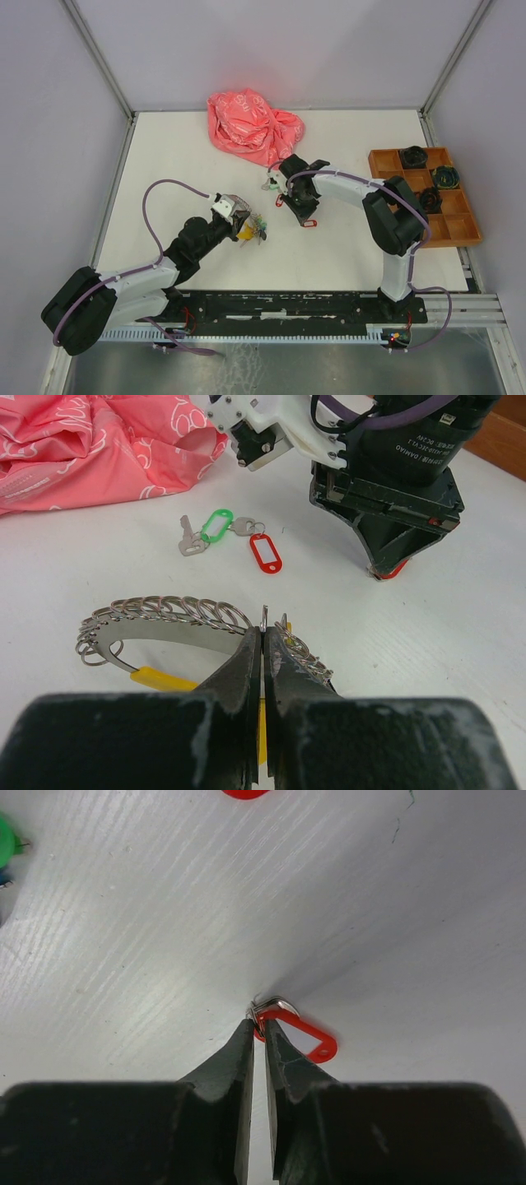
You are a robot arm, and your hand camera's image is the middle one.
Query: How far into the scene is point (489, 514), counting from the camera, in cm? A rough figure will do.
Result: 36cm.
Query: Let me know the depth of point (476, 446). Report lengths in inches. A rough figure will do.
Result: 16in.
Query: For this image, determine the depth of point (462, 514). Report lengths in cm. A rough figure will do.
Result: 35cm.
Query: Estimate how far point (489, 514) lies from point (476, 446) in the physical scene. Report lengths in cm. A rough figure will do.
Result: 11cm.
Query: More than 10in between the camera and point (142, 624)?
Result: No.
